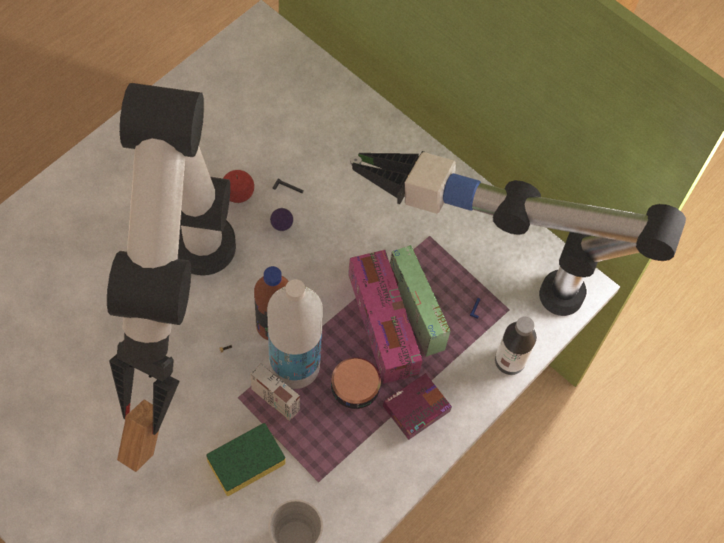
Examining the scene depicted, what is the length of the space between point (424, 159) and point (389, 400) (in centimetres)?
41.6

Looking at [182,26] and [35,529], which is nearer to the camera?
[35,529]

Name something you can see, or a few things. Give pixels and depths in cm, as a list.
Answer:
- box (419, 302): 210.5 cm
- block (138, 437): 180.9 cm

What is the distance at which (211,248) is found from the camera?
217.0 centimetres

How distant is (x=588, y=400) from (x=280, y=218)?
0.960 meters

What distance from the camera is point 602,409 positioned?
2777mm

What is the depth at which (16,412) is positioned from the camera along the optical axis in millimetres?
2069

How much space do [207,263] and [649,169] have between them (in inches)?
30.93

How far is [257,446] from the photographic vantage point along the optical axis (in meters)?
2.029

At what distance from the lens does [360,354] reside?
2.148 m

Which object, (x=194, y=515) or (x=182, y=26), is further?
(x=182, y=26)

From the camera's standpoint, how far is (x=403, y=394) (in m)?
2.090

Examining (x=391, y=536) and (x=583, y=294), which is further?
(x=391, y=536)

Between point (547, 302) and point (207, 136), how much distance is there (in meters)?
0.721

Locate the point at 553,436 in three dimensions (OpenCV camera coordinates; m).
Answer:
(0.432, 0.371, 2.742)

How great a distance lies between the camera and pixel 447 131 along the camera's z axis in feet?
7.987

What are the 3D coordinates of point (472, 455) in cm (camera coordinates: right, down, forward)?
(24.6, 41.1, 271.1)

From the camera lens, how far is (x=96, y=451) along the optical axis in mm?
2047
